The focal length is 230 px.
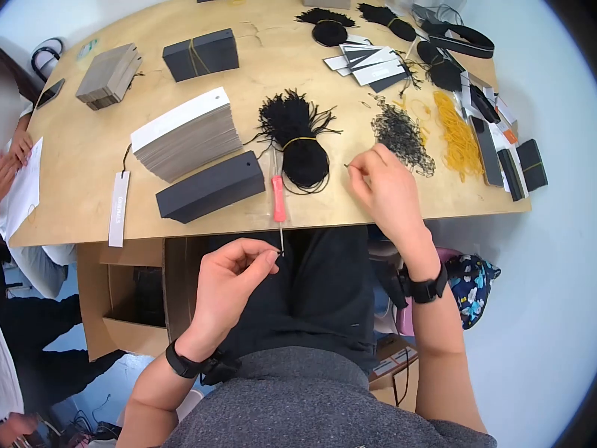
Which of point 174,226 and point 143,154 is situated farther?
point 174,226

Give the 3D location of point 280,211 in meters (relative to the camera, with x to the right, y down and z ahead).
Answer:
(-0.024, -0.017, 0.310)

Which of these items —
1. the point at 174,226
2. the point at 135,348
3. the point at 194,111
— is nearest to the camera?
the point at 194,111

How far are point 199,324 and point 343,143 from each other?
31.8cm

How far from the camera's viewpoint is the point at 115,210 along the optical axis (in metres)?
0.28

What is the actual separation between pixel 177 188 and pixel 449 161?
45.1 cm

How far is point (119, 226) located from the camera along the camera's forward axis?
28.0 centimetres

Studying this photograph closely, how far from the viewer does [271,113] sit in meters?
0.33

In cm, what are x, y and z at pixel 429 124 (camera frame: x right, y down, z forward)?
(25.9, -19.3, 36.5)

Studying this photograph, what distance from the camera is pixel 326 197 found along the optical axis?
32.2cm

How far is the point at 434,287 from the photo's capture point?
0.25 meters

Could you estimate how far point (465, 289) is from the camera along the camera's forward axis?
1.633ft

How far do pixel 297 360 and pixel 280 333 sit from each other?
0.239 ft

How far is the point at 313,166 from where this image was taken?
318 millimetres

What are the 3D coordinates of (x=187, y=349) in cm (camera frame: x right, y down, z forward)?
(-12.8, 14.8, 21.8)

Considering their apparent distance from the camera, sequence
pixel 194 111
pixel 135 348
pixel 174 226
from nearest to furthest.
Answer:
pixel 194 111
pixel 174 226
pixel 135 348

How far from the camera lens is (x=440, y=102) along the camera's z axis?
1.219 feet

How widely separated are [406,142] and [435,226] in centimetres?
74.5

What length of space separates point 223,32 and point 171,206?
1.018 ft

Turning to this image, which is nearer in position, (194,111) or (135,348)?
(194,111)

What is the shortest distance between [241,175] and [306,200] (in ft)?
0.35

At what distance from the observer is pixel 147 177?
0.994 feet

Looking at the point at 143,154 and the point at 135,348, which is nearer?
the point at 143,154
